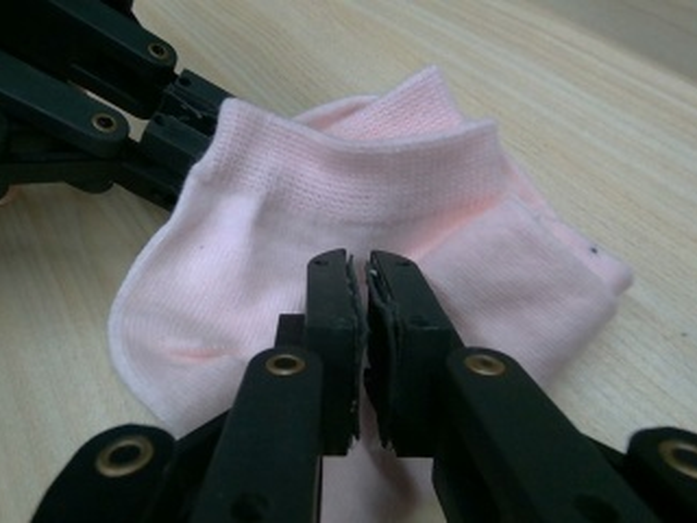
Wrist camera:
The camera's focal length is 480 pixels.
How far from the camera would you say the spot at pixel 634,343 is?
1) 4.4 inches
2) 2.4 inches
1)
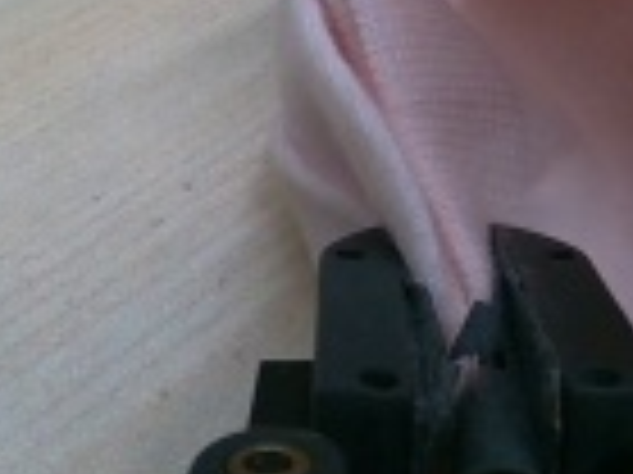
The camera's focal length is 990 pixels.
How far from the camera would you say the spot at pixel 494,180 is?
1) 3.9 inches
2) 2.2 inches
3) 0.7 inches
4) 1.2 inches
1)
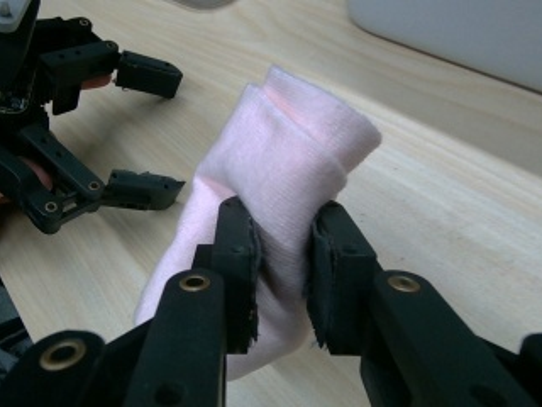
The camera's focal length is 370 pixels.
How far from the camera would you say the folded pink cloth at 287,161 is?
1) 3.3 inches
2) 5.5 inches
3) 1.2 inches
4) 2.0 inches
1)
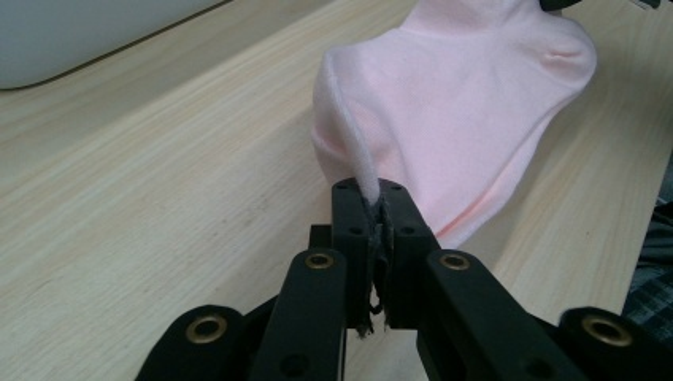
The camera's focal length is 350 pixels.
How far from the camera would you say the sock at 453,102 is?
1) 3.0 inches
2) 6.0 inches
2)
